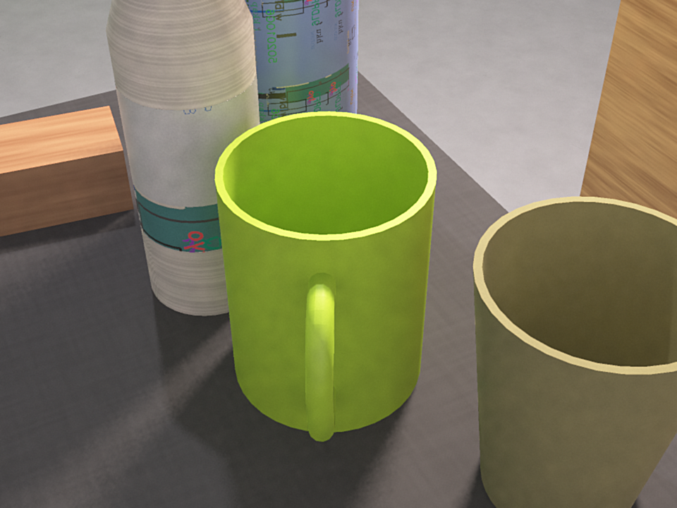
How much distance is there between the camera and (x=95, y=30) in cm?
211.8

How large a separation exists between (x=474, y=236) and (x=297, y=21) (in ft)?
0.495

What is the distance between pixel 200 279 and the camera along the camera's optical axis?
1.410 ft

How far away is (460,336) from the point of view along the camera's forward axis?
0.434 metres

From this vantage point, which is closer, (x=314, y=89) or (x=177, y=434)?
(x=177, y=434)

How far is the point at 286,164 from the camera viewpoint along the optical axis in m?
0.396

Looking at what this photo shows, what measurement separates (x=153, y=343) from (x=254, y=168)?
0.104 meters

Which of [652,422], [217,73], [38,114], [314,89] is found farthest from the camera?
[38,114]

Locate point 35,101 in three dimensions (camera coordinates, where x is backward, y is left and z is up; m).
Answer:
(-1.881, 0.619, 0.312)

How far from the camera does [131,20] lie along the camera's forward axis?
355 millimetres

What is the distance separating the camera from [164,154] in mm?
386

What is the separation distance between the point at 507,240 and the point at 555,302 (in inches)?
1.73

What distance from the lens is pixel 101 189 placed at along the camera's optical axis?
0.495 metres

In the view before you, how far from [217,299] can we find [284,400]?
0.077 m

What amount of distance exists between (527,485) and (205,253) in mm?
177

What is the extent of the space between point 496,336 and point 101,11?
82.06 inches

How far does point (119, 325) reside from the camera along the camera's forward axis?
0.440 meters

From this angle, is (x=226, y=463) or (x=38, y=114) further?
(x=38, y=114)

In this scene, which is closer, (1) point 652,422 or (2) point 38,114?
(1) point 652,422

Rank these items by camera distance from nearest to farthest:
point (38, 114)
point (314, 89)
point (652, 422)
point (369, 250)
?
1. point (652, 422)
2. point (369, 250)
3. point (314, 89)
4. point (38, 114)

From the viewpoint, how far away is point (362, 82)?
616 mm

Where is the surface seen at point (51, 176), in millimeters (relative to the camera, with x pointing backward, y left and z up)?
(-479, 150, 41)

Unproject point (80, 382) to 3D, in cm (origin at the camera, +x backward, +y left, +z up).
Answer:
(-41.3, 11.6, -5.7)
